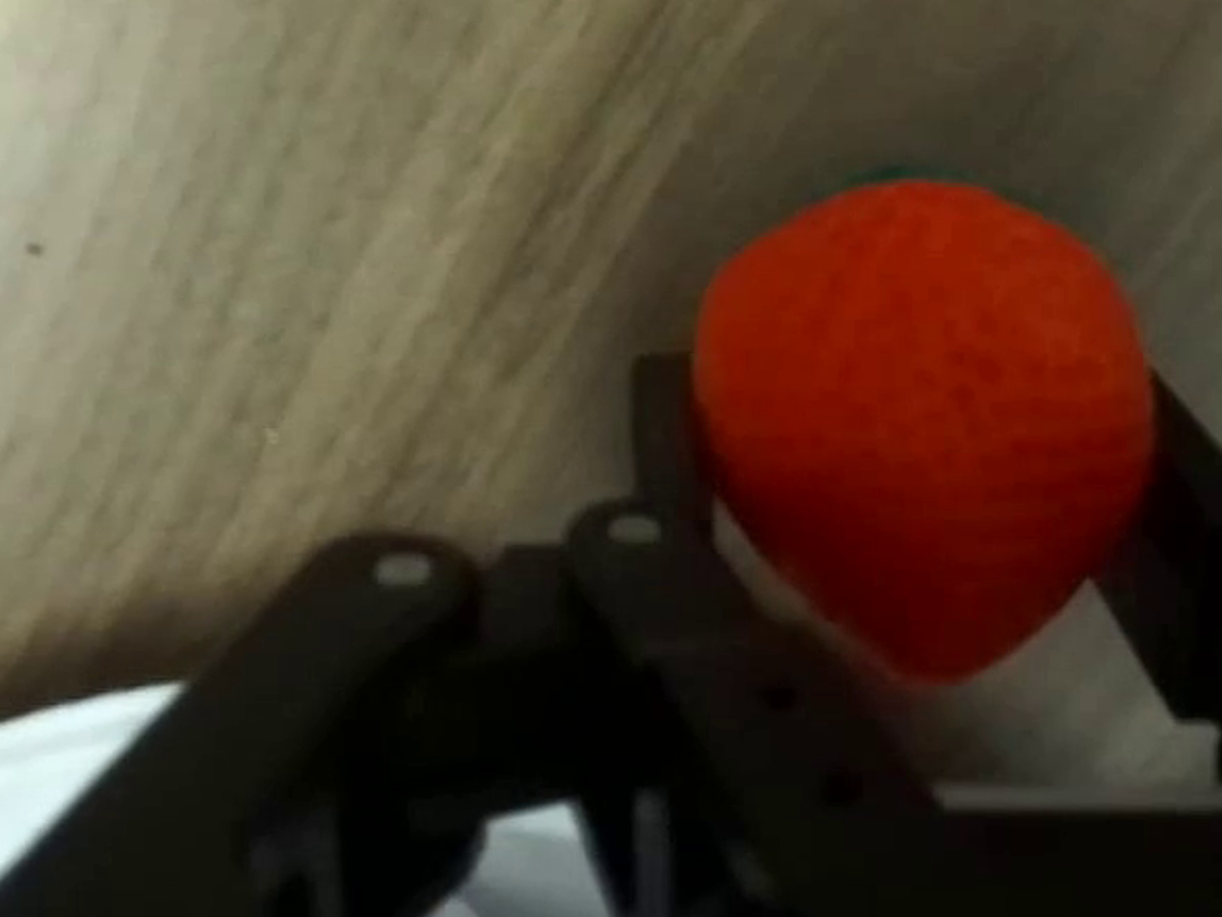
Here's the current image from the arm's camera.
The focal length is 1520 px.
Quick one: is the rounded orange-red plushie under 6.1 cm wide?
Answer:
yep
